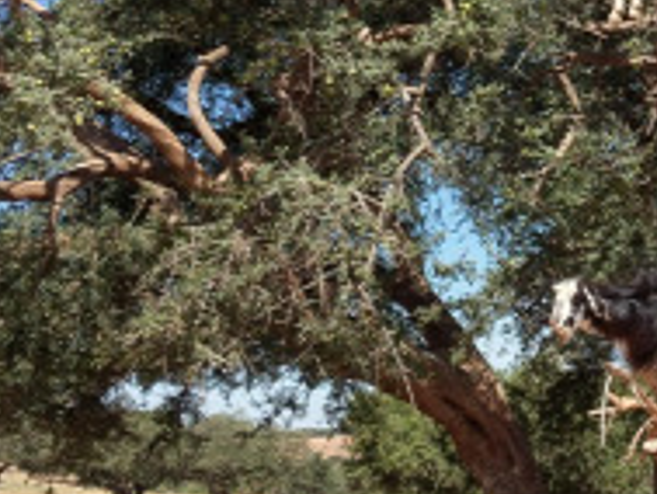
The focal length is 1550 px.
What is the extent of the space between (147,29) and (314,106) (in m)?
1.72

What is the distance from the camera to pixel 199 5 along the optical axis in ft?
33.8

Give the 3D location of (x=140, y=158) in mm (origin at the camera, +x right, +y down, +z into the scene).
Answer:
(-1126, -554, 9902)

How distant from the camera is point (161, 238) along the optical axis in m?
9.70

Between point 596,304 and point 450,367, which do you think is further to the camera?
point 450,367

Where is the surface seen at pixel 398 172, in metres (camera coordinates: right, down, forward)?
(0.38, -0.41, 8.54)

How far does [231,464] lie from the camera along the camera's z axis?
56306 mm

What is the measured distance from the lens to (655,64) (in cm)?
800

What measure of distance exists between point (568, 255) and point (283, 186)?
2.24 m

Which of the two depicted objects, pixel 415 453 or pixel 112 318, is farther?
pixel 415 453

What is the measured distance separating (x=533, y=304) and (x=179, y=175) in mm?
2490

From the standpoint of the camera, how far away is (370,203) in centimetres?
878

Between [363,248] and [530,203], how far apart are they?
3.28 ft

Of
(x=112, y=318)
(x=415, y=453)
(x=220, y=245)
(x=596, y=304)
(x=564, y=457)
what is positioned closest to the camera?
(x=596, y=304)

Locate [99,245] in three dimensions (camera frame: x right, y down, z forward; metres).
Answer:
(-1.37, -0.02, 9.94)

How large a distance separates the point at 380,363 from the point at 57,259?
222 cm

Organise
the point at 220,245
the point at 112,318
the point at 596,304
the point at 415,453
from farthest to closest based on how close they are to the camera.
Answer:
the point at 415,453
the point at 112,318
the point at 220,245
the point at 596,304

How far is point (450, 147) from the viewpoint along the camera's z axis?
9.57 meters

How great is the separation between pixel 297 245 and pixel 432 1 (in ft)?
10.0

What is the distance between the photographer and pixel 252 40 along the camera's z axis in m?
9.96

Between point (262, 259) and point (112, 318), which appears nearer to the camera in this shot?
point (262, 259)

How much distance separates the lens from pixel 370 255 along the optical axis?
832 cm

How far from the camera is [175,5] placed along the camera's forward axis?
35.2 ft
